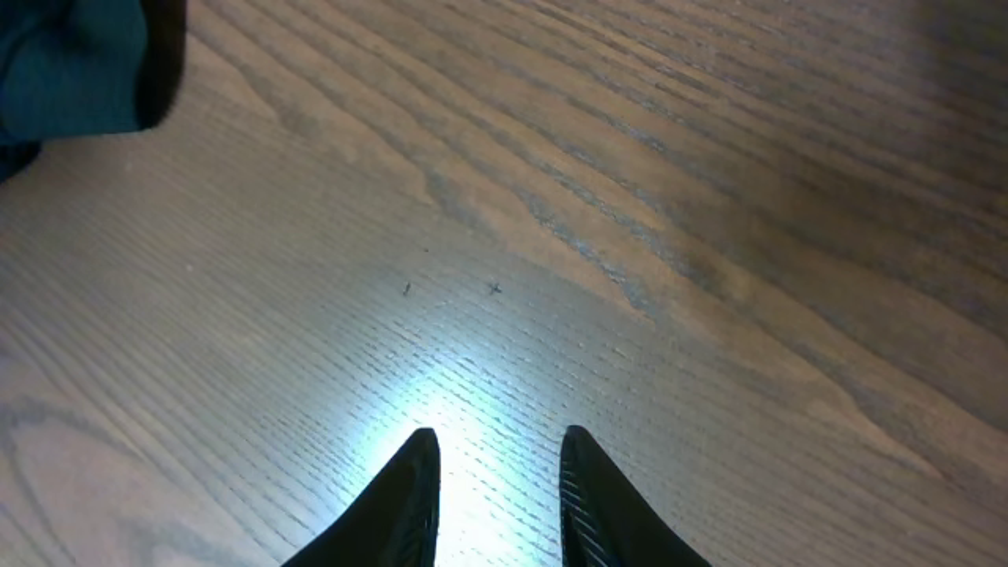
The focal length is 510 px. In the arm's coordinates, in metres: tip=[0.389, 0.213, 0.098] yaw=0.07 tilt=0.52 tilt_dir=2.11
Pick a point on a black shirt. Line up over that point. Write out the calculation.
Black shirt: at (79, 63)
Where the gripper would land: (570, 381)
Offset right in the image ≈ -0.236 m
Offset up in the image ≈ 0.146 m
Image right, in the arm's axes = (cos(yaw), sin(yaw)) = (cos(0.07), sin(0.07)) = (0.998, 0.070)
Image up, in the arm's axes = (-sin(yaw), cos(yaw)) = (-0.070, 0.998)
Move = offset right × image right + offset up × image up = -0.236 × (0.998, 0.070) + 0.146 × (-0.070, 0.998) = (-0.246, 0.129) m
Target = tip + move = (0.389, 0.213) + (-0.246, 0.129) = (0.143, 0.342) m
Distance to move = √((-0.246)² + 0.129²) = 0.278 m
Lined up already (within 0.02 m)? 0.278 ≥ 0.02, so no
